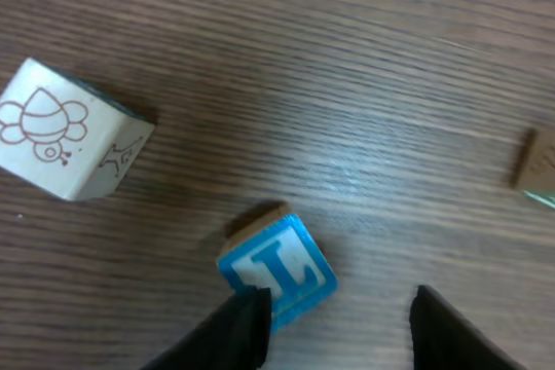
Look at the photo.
[request] In the camera's picture, would you move the gripper up or down to point at the white cube at <72, 137>?
[A] up
[B] down
[reply] [A] up
[request] How far ahead of your fingertips is the white cube at <72, 137>, counting only the way the gripper faces?
[A] 2.4 cm
[B] 1.4 cm
[reply] [A] 2.4 cm
[request] How far in the gripper's pointing direction does the blue-faced cube at <272, 258> lie beyond the fingertips?
[reply] 1.7 cm
[request] Report the blue-faced cube at <272, 258>'s offset above or below the gripper's aim line in the gripper's own frame.
[reply] 0.3 cm up
[request] Would lining up on the blue-faced cube at <272, 258> mean heading right?
[A] No
[B] Yes
[reply] [A] No
[request] I need to line up with the white cube at <72, 137>. How far sideways?
[A] 7.6 cm to the right
[B] 7.6 cm to the left
[reply] [B] 7.6 cm to the left
